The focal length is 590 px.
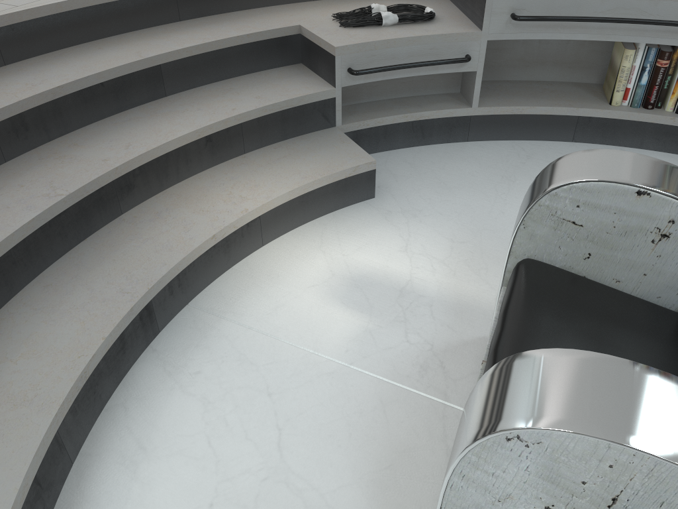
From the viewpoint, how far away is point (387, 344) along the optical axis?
174 centimetres

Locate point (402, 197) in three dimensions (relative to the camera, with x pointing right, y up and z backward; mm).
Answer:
(262, 160, -2407)

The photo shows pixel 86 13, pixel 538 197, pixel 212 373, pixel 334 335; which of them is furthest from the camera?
pixel 86 13

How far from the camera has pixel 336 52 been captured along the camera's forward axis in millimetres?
2368

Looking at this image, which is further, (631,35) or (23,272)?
(631,35)

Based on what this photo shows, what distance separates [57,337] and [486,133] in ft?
6.73

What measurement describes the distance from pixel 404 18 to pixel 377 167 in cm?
66

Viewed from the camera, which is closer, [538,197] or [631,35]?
[538,197]

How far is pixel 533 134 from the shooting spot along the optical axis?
2.80 metres

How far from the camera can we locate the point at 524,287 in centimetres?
128

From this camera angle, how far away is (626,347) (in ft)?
3.89

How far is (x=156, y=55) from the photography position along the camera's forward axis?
2.29 metres

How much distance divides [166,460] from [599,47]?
2636 mm

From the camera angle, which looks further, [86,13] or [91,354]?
[86,13]

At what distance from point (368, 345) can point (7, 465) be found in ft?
3.11

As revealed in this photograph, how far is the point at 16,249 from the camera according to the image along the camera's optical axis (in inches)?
64.8

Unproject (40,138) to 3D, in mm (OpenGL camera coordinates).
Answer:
(-1037, 340, -2035)

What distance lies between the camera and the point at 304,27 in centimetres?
257

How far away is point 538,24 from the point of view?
2.50 metres

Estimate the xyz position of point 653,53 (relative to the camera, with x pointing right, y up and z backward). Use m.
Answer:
(1.37, 0.80, -2.55)

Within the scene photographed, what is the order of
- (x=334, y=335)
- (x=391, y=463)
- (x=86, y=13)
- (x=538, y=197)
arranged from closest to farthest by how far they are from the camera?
1. (x=538, y=197)
2. (x=391, y=463)
3. (x=334, y=335)
4. (x=86, y=13)

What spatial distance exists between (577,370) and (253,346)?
111 centimetres

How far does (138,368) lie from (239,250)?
1.78ft
